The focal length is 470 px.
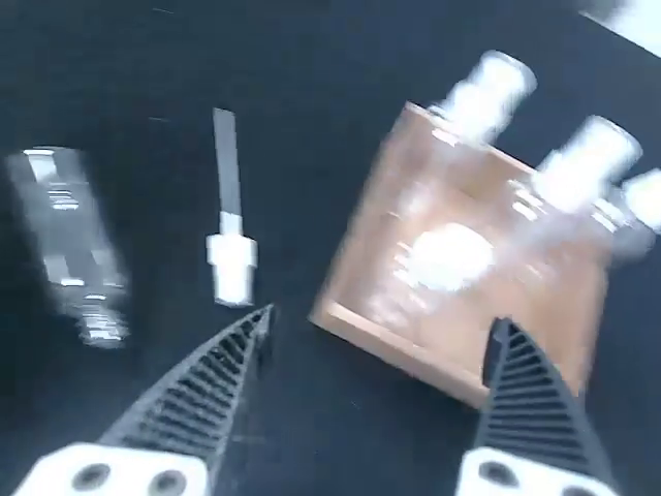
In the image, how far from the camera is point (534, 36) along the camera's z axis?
1.334 ft

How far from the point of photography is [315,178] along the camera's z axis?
12.92 inches

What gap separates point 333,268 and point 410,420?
10.8cm

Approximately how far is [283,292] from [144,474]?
23.0 cm

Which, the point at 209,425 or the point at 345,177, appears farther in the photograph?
the point at 345,177

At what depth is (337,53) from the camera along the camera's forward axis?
1.188ft

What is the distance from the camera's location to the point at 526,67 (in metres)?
0.40

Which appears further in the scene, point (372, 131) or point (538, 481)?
point (372, 131)

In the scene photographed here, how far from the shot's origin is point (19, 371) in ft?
0.86

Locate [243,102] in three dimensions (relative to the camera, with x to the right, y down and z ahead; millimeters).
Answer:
(-58, -100, 334)

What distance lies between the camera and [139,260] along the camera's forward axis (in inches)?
11.47

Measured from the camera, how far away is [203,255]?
0.984 ft

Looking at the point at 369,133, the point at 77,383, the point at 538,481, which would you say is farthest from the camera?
the point at 369,133

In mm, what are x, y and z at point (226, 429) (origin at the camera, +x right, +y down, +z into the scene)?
(-19, 35, 89)

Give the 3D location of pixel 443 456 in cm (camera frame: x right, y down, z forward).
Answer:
(7.5, 13.4, 29.6)

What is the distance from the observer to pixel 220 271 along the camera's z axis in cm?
29.8

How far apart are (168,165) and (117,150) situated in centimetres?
3.4

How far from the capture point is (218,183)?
1.034 feet

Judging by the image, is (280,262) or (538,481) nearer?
(538,481)

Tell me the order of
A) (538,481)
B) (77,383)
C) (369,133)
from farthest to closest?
1. (369,133)
2. (77,383)
3. (538,481)

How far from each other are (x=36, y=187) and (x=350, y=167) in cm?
20.3

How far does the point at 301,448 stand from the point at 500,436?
0.718ft

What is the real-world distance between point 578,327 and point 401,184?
148 mm
